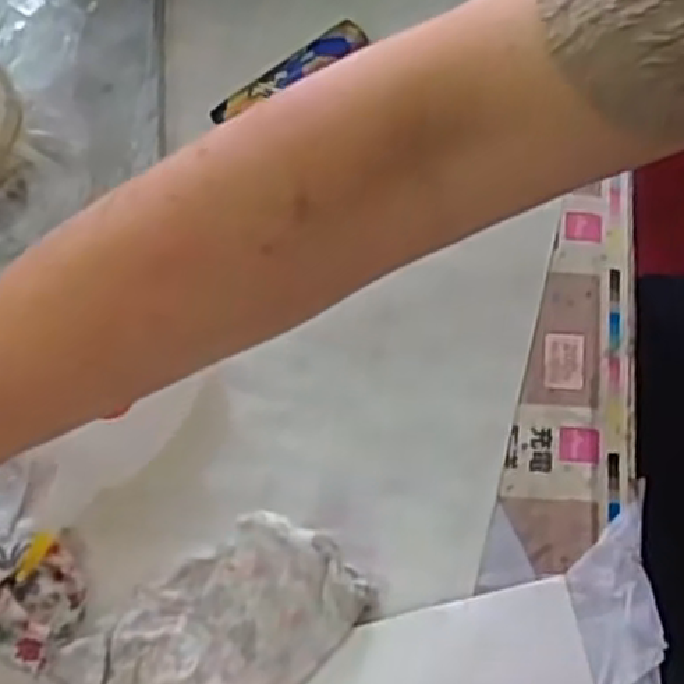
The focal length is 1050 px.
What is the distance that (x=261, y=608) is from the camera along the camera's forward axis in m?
0.400

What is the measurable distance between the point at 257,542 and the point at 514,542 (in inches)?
3.84

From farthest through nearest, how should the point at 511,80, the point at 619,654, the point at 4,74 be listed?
the point at 4,74 → the point at 619,654 → the point at 511,80

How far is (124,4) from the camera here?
0.512 meters

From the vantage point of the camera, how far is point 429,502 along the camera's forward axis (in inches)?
16.43

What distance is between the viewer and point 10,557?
420mm

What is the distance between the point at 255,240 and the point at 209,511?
0.521ft

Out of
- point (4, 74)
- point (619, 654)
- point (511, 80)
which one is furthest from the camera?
point (4, 74)

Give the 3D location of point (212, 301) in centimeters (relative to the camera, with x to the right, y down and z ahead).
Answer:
(-3.8, -1.3, 32.1)

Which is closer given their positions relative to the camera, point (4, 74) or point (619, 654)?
point (619, 654)

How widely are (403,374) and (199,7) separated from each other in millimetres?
218

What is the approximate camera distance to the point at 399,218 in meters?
0.318

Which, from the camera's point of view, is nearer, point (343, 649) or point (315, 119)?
point (315, 119)

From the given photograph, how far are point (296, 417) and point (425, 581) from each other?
8.4cm

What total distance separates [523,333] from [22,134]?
231mm

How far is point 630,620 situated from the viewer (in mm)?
393

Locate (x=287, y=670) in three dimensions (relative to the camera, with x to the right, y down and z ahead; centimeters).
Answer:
(-1.8, 11.7, 39.4)

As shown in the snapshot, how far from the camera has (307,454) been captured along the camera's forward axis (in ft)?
1.410

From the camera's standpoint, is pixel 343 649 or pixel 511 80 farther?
pixel 343 649

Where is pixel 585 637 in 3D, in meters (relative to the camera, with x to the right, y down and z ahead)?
(0.091, 0.109, 0.393)

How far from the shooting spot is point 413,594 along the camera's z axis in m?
0.402

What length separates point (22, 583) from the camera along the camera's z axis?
1.370ft

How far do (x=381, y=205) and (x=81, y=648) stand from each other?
20.5cm
